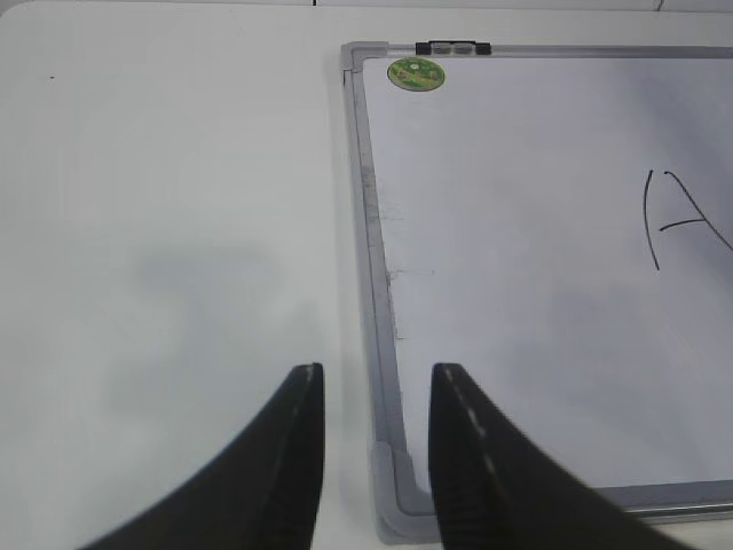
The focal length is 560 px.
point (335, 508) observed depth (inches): 12
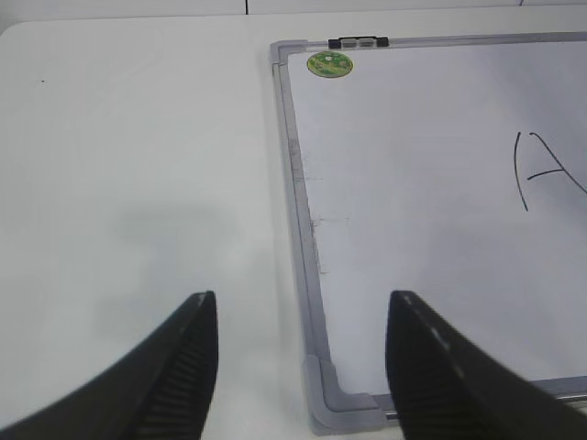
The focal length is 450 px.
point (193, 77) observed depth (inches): 21
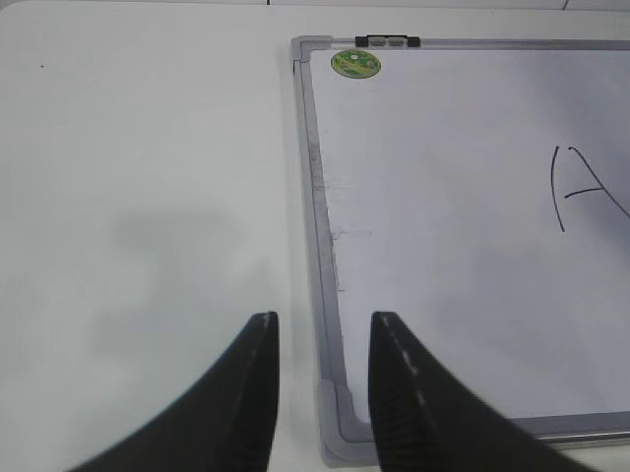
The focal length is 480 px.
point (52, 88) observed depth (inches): 19
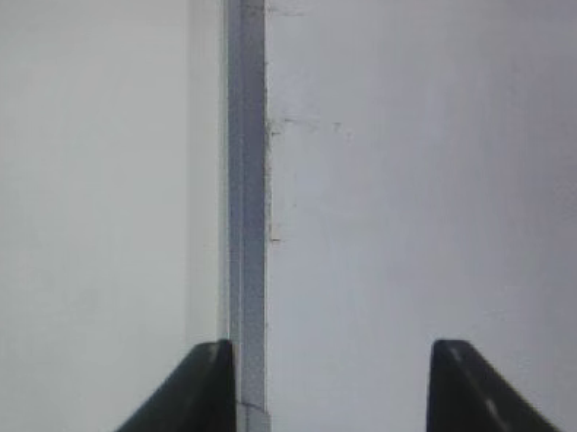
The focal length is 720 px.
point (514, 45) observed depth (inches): 14
